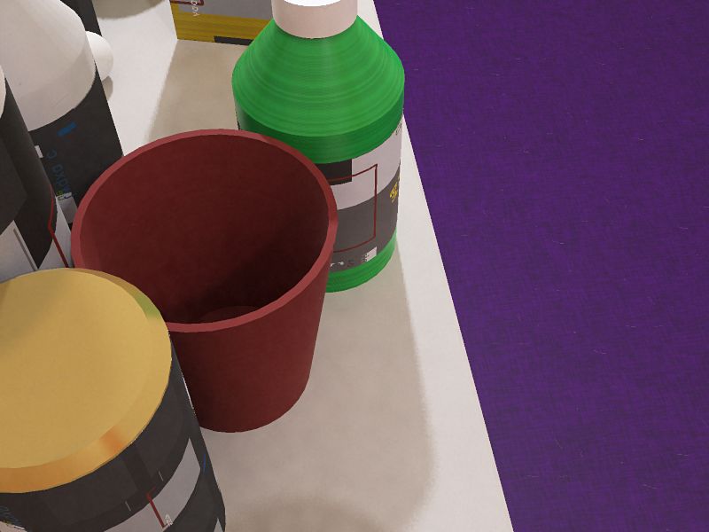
farther-by the cup seen at (221, 262) vs the bottle seen at (332, 119) - 4.9 cm
point (335, 95) depth - 29.9 cm
distance the bottle seen at (332, 119) to point (542, 310) - 106.3 cm
point (184, 413) / the cup seen at (221, 262) distance - 12.1 cm
distance from camera to point (542, 310) - 131.4 cm
